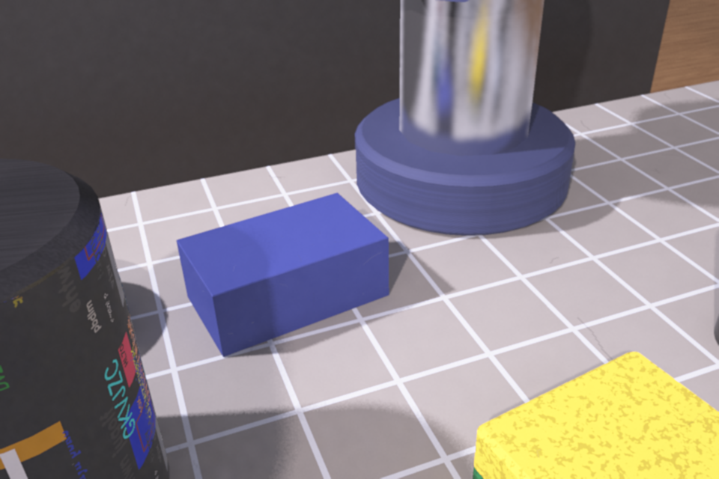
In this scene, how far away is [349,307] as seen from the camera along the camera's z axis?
1.006 feet

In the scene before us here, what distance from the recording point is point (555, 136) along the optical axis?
37.2 cm

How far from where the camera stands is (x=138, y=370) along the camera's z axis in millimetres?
199

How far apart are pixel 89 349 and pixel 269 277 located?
0.363 ft

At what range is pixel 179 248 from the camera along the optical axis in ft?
0.985

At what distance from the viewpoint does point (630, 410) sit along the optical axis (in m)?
0.221

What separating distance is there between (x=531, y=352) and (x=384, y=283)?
0.070 meters

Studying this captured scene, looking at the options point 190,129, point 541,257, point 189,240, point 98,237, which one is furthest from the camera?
point 190,129

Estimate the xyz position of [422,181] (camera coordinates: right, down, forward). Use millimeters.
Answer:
(31, -29, 342)

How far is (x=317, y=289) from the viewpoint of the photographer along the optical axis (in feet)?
0.958

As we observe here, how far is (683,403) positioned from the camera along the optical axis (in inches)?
8.79

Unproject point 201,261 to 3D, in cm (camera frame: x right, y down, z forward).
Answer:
(-6.5, 0.9, 28.6)

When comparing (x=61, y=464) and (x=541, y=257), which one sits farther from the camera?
(x=541, y=257)

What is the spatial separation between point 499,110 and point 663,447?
0.187 metres

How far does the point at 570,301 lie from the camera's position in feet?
1.015

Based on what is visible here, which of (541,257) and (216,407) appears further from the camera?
(541,257)

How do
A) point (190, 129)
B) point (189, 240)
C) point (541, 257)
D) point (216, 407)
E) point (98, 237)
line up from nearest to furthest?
1. point (98, 237)
2. point (216, 407)
3. point (189, 240)
4. point (541, 257)
5. point (190, 129)

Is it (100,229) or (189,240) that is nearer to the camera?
(100,229)

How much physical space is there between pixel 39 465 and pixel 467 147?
0.815 feet

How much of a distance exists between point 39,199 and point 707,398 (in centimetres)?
23.7

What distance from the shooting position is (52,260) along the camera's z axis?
0.155 m

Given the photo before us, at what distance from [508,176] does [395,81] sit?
23.2cm

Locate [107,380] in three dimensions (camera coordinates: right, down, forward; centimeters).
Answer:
(-6.5, 3.7, 18.0)
